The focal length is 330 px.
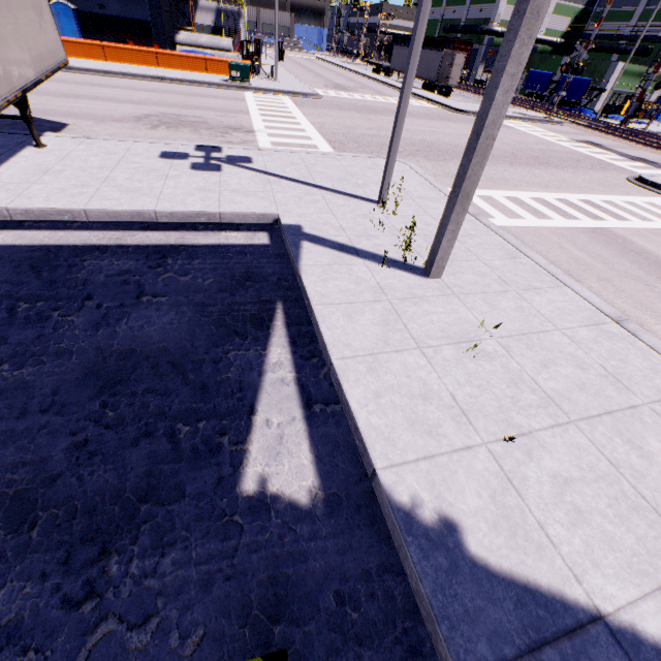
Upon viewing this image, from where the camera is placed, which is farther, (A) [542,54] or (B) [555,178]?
(A) [542,54]

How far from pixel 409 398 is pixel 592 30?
230 feet

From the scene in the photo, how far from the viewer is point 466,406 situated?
3.84 meters

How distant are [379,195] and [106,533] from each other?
26.9 feet

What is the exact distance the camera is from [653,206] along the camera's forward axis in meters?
12.4

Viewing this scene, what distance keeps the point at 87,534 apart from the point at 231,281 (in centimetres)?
422

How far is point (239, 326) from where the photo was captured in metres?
5.45

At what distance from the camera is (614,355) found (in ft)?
16.0

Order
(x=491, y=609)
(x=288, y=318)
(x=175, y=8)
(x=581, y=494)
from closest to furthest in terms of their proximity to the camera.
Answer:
(x=491, y=609) < (x=581, y=494) < (x=288, y=318) < (x=175, y=8)

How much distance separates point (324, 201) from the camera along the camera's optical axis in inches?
320

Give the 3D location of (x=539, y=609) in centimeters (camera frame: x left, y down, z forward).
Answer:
(-156, 209, 247)

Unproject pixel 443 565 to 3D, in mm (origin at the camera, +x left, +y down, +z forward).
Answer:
(-895, 1859, 2615)

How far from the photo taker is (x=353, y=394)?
3787 mm

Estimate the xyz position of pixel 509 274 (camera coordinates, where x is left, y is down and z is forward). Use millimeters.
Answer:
(-3478, -1092, 6414)

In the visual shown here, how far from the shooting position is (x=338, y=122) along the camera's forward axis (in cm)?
1762

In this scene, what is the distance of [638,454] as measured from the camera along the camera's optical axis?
362 centimetres

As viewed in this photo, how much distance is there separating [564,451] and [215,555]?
12.3 ft

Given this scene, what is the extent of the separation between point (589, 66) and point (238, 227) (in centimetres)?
5920

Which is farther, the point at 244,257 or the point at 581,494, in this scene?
the point at 244,257

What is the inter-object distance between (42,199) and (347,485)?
25.5 feet

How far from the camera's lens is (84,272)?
589 cm

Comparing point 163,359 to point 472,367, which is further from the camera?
point 163,359

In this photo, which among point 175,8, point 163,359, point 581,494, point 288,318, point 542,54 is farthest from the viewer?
point 542,54
